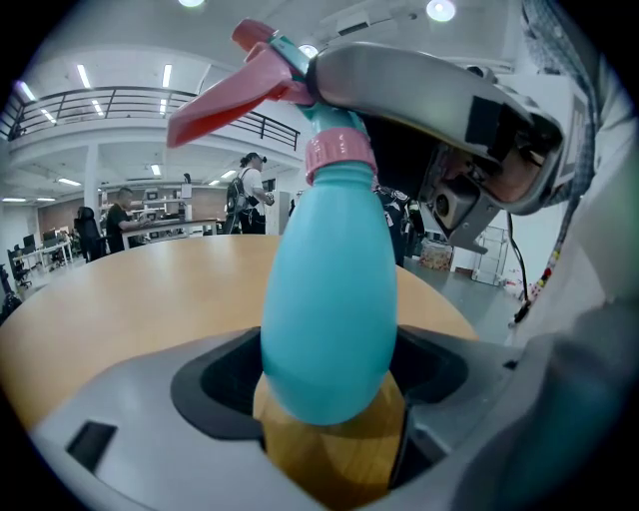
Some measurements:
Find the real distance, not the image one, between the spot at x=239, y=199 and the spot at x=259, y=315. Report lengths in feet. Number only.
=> 5.5
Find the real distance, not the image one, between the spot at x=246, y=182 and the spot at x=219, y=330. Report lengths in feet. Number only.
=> 5.7
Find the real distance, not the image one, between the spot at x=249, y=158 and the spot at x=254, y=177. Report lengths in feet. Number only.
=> 1.1
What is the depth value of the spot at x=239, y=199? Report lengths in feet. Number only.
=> 4.8
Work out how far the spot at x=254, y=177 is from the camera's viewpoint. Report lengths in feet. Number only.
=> 4.7
